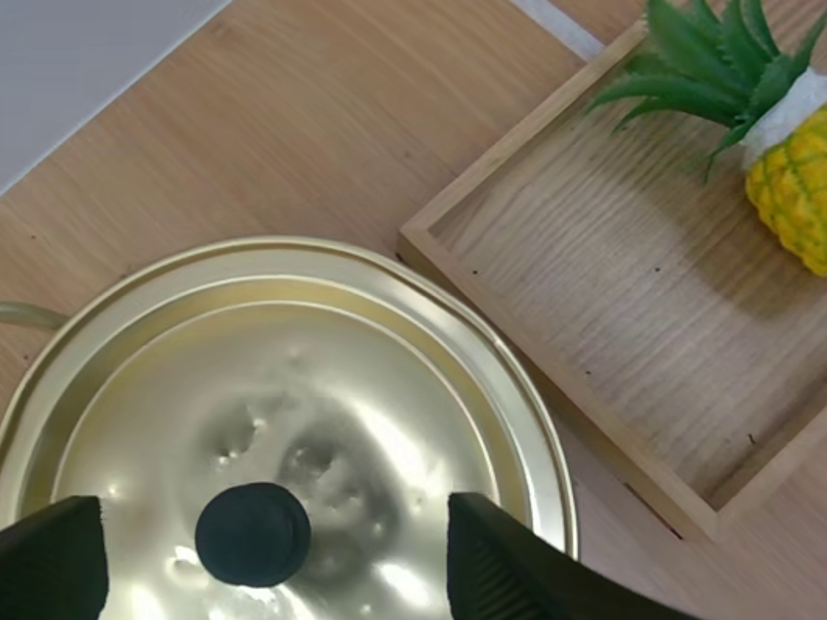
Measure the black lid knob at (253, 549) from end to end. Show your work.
Real span ≈ 2.4 cm
Opposite edges: (253, 483), (253, 586)
Span in pixels = 586 - 483 = 103 px
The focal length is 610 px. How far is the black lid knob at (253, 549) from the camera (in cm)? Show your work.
Depth = focal length * real span / span in pixels = 610 * 2.4 / 103 = 14.2 cm
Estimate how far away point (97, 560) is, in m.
0.116
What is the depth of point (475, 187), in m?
0.238
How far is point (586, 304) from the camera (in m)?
0.241
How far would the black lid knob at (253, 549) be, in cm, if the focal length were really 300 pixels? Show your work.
Depth = focal length * real span / span in pixels = 300 * 2.4 / 103 = 7.0 cm
